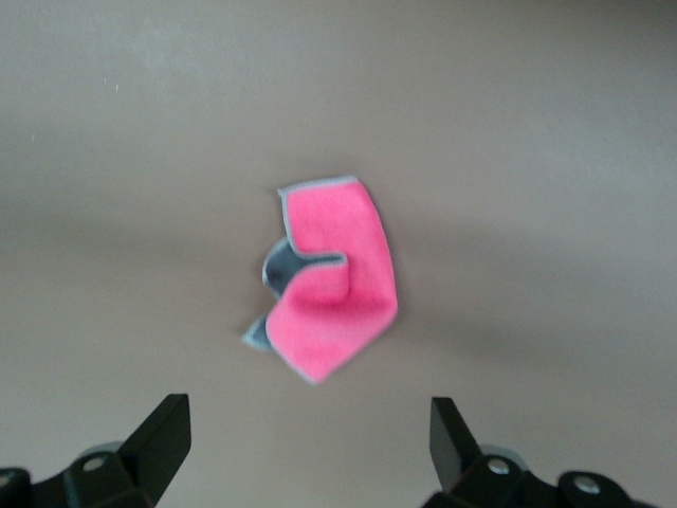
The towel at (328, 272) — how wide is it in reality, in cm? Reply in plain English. The towel at (328, 272) is roughly 14.0 cm across.
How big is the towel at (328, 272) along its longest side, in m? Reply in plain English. From one end to the other, the towel at (328, 272) is roughly 0.218 m.
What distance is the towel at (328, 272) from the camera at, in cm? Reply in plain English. The distance between the lens and the towel at (328, 272) is 40.7 cm.
